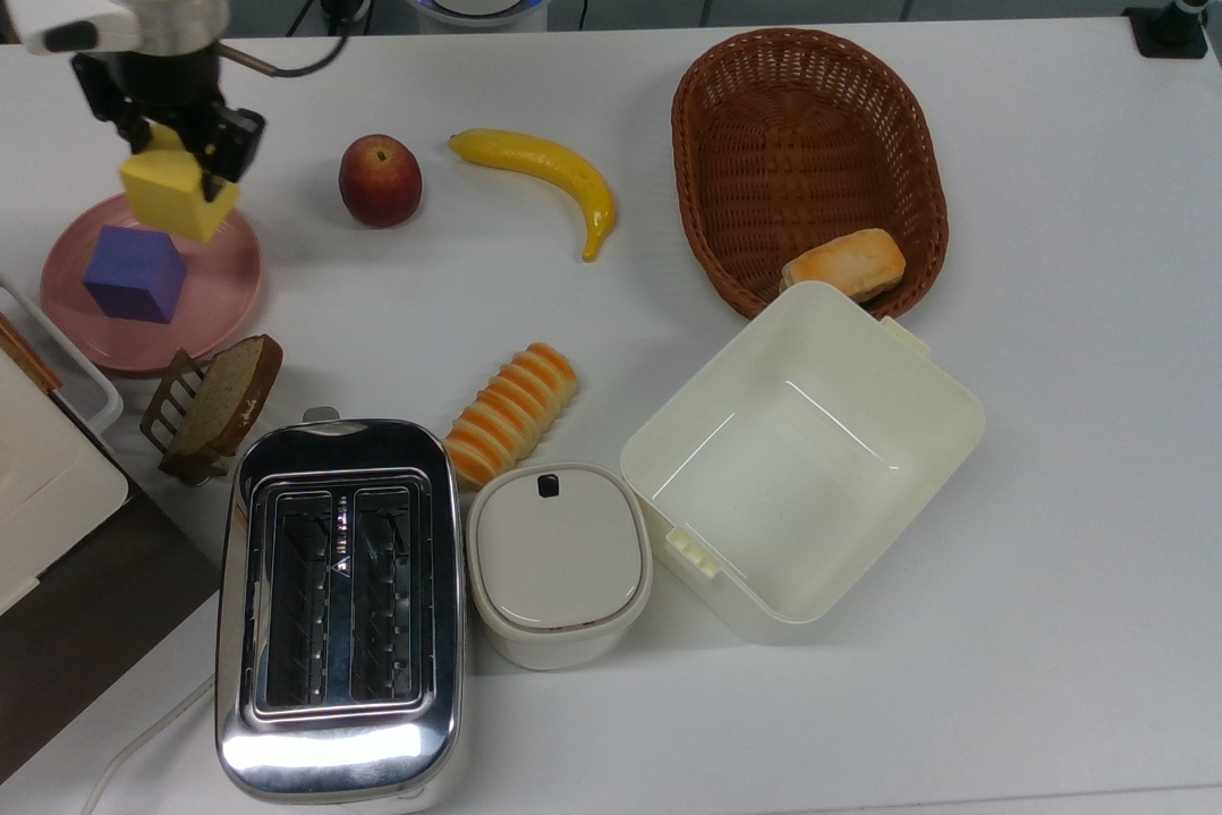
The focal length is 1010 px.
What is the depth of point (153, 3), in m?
0.600
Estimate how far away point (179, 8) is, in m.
0.609
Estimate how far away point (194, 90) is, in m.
0.684
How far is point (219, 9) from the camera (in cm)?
64.1
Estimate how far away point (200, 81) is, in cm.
68.3
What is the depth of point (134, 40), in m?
0.622
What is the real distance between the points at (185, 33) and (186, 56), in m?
0.030
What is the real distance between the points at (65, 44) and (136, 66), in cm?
4.9
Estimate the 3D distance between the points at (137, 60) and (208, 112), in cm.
7.0
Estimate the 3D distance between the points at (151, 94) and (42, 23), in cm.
8.9
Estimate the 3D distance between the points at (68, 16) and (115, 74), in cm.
7.7
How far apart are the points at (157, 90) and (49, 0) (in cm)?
8.7
